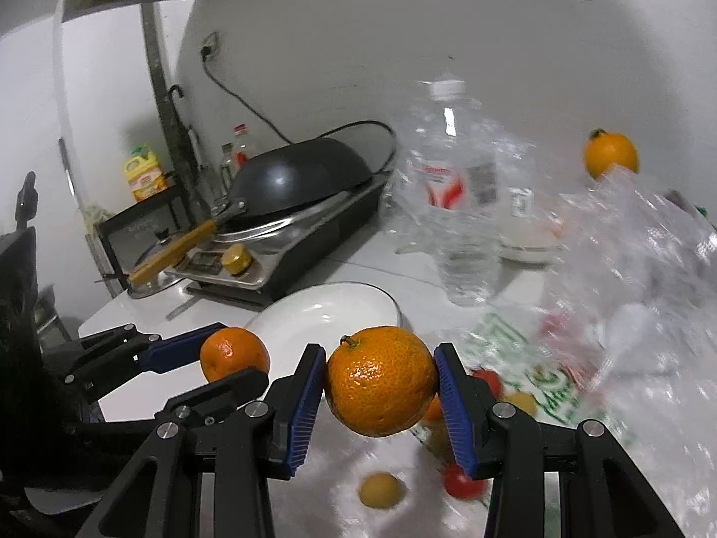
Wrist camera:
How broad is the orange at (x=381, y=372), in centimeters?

About 3.9 cm

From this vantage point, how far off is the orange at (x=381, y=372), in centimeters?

About 9.5 cm

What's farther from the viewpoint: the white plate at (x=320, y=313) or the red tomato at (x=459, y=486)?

The white plate

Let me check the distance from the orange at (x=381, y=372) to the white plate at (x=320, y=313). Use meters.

About 0.264 m

